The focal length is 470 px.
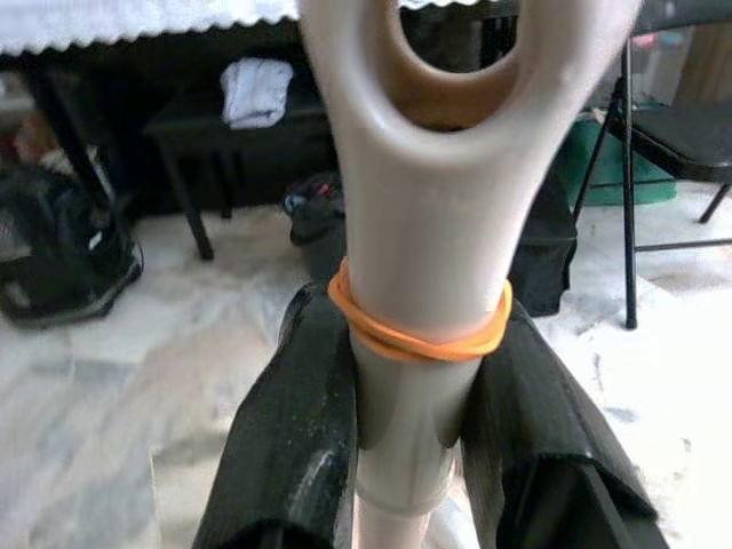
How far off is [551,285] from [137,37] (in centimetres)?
114.5

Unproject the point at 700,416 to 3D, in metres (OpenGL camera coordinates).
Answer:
(0.633, -0.278, -0.892)

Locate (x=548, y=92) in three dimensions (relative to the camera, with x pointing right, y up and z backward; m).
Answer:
(0.025, 0.026, -0.066)

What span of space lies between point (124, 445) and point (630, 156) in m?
1.230

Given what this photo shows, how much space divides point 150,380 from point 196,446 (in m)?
0.238

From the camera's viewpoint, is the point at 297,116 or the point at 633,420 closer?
the point at 633,420

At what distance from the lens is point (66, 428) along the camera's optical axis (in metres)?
0.990

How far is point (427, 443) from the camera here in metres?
0.080

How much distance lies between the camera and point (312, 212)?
1.105m

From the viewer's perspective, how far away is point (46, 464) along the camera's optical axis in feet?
3.047

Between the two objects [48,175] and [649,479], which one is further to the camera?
[48,175]

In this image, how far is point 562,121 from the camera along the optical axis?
70mm

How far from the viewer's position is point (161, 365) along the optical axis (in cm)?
111.1

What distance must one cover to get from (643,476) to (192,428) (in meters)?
0.859

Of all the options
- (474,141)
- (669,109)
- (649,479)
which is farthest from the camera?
(669,109)

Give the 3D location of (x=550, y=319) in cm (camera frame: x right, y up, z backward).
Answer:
(43.4, -11.4, -112.4)

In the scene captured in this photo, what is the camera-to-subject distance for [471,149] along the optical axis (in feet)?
0.230

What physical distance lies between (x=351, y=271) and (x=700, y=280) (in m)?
1.405

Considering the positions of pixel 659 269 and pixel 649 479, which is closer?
pixel 649 479

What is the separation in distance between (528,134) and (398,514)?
8.0 centimetres

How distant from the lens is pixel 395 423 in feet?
0.244

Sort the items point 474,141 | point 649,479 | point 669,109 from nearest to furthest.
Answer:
point 474,141, point 649,479, point 669,109

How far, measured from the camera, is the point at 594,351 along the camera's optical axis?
103.1cm
